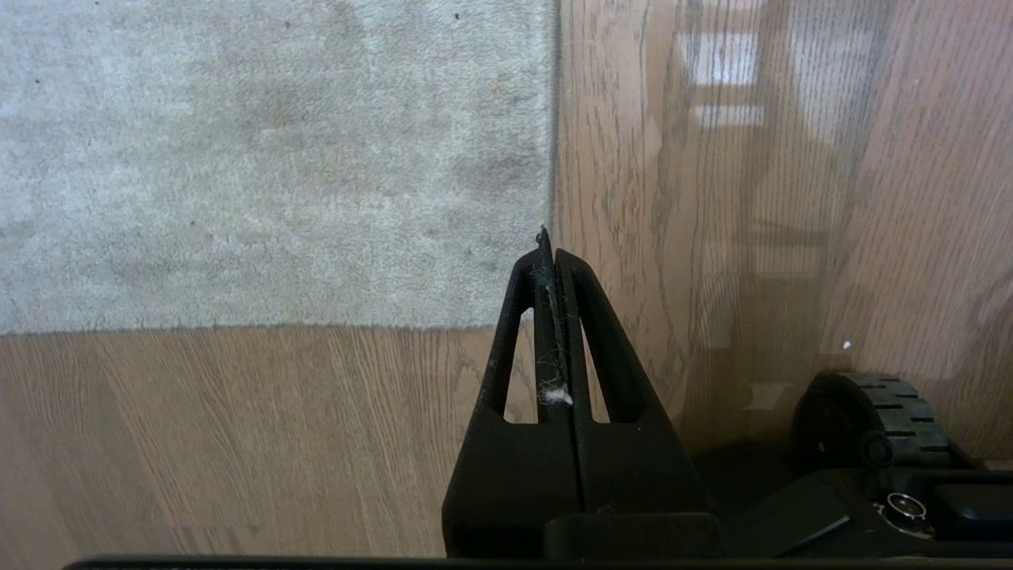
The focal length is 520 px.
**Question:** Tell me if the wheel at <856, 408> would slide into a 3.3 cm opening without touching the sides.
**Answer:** no

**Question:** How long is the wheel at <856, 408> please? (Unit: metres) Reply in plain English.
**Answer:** The span of the wheel at <856, 408> along its longest direction is 0.128 m.

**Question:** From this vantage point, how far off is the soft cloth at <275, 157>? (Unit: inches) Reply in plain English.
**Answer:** Relative to the camera, the soft cloth at <275, 157> sits at a depth of 17.8 in.

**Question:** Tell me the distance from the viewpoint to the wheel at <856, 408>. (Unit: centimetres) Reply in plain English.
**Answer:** In camera coordinates, the wheel at <856, 408> has a depth of 46.6 cm.

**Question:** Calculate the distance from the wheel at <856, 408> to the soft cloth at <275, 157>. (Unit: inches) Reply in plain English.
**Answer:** The estimated distance from the soft cloth at <275, 157> to the wheel at <856, 408> is 22.5 in.

